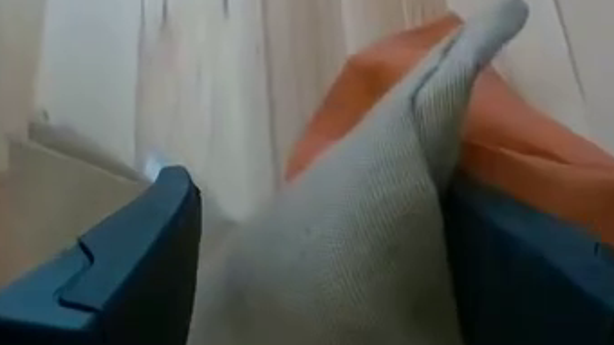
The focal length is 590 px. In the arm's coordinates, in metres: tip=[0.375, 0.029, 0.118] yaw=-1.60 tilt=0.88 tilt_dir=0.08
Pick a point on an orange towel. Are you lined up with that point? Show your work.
Orange towel: pixel (526, 156)
Spot straight below the gripper: (313, 198)
Error right in the image ≈ 0.050 m
Error up in the image ≈ 0.020 m
Image right, in the arm's axes = (cos(yaw), sin(yaw)) = (cos(-1.60), sin(-1.60)) = (-0.029, -1.000)
Image up, in the arm's axes = (-sin(yaw), cos(yaw)) = (1.000, -0.029)
Move = error right × image right + error up × image up = 0.050 × (-0.029, -1.000) + 0.020 × (1.000, -0.029) = (0.019, -0.051) m
Target = tip + move = (0.375, 0.029) + (0.019, -0.051) = (0.394, -0.022) m
Length of the move = √(0.019² + (-0.051)²) = 0.054 m
Lined up (within 0.02 m)? 0.054 ≥ 0.02, so no
